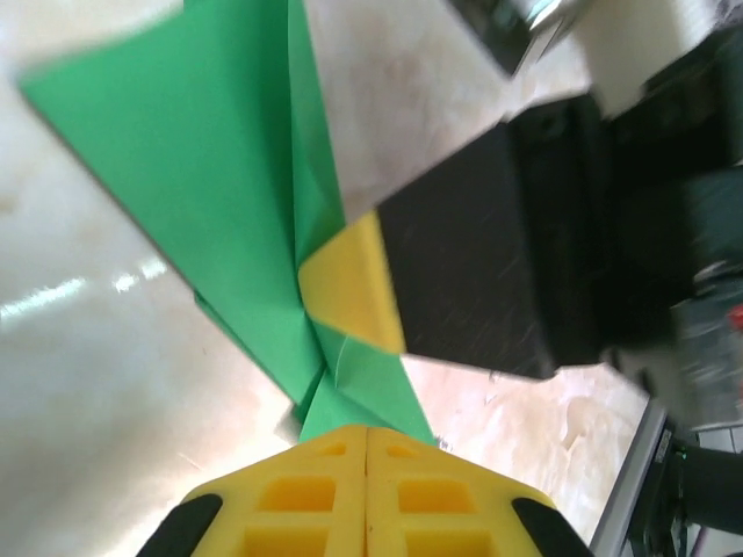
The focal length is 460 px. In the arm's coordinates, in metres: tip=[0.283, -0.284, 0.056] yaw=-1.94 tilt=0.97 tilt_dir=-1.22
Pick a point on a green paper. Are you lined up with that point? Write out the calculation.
Green paper: pixel (194, 116)
Where the gripper would land if lowered straight down: (248, 422)
Error right in the image ≈ -0.020 m
Error up in the image ≈ 0.080 m
Image right, in the arm's axes = (cos(yaw), sin(yaw)) = (cos(-1.94), sin(-1.94)) = (-0.361, -0.933)
Image up, in the arm's axes = (-sin(yaw), cos(yaw)) = (0.933, -0.361)
Move = error right × image right + error up × image up = -0.020 × (-0.361, -0.933) + 0.080 × (0.933, -0.361) = (0.082, -0.010) m
Target = tip + move = (0.283, -0.284) + (0.082, -0.010) = (0.365, -0.294) m
Length of the move = √(0.082² + (-0.010)²) = 0.083 m
Lined up (within 0.02 m)? 0.083 ≥ 0.02, so no
